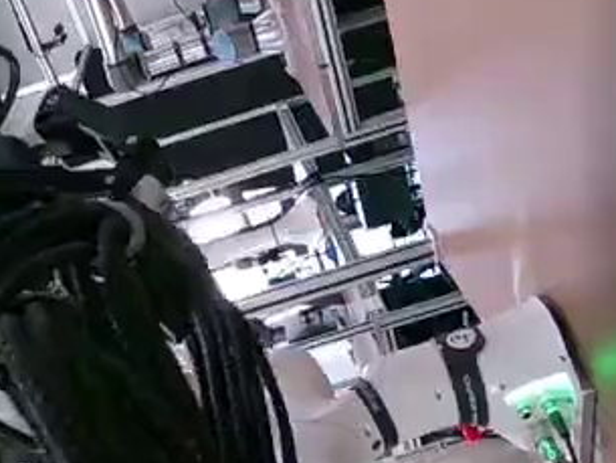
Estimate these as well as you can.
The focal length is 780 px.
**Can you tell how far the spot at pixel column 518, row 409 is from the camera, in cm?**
Approximately 92.5 centimetres.

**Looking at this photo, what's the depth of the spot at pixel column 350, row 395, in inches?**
Looks like 37.4 inches.

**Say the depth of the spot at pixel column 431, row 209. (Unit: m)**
Roughly 1.567 metres from the viewpoint.

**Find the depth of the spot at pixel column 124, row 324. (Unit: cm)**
Maybe 15.6 centimetres.

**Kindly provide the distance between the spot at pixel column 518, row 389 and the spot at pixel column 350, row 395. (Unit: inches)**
They're about 7.9 inches apart.

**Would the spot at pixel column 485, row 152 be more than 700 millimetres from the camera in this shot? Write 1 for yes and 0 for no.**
1

